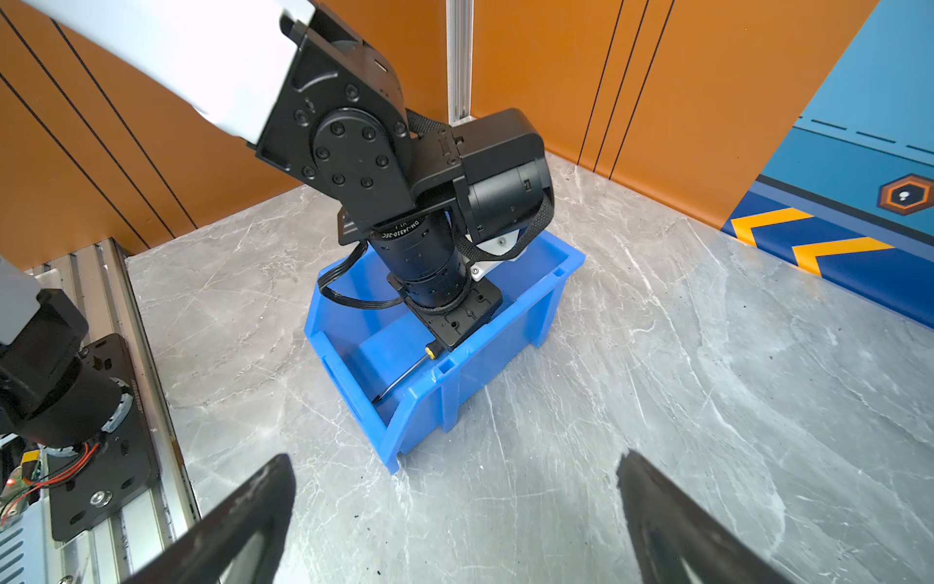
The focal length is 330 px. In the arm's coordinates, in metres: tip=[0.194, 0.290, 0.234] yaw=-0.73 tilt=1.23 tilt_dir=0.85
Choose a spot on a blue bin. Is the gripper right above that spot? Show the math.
Blue bin: at (368, 345)
Going straight down, the gripper lands at: (459, 562)
Gap right in the picture ≈ -0.102 m
Gap up in the picture ≈ 0.185 m
Picture right, in the arm's axes = (cos(yaw), sin(yaw)) = (cos(-0.73), sin(-0.73)) = (0.745, -0.667)
Picture up, in the arm's axes = (-sin(yaw), cos(yaw)) = (0.667, 0.745)
Move = gap right * picture right + gap up * picture up = -0.102 * (0.745, -0.667) + 0.185 * (0.667, 0.745) = (0.047, 0.206) m
Target = tip + move = (0.194, 0.290) + (0.047, 0.206) = (0.241, 0.496) m
Distance to move = sqrt(0.047^2 + 0.206^2) = 0.211 m
Lined up (within 0.02 m)? 0.211 >= 0.02, so no
